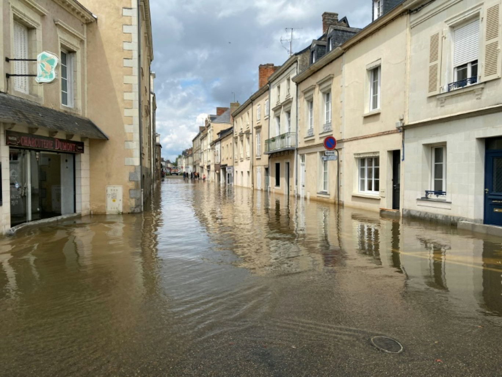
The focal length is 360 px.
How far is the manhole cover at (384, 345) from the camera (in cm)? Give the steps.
Edge pixels: (370, 339), (403, 349)
Real span ≈ 29.7 cm
Span in the image = √((403 - 370)² + (349 - 339)²) = 34 px
Distance = focal length × real span / span in the image = 360 × 29.7 / 34 = 314.5 cm
